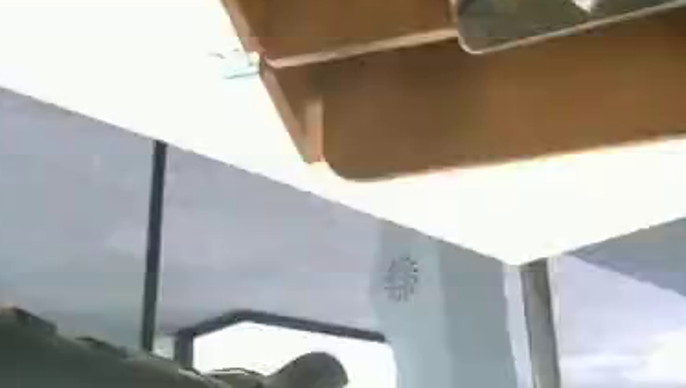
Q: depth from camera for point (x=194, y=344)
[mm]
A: The camera is 3756 mm from point (x=194, y=344).
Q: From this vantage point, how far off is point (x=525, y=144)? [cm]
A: The depth is 18.3 cm.
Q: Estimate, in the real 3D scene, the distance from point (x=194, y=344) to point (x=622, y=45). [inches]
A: Approximately 146.5 in.
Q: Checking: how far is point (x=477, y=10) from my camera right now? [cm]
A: Point (x=477, y=10) sits about 16.0 cm away.
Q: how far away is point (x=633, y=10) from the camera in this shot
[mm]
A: I'd estimate 150 mm.
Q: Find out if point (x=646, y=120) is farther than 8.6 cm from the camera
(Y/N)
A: Y
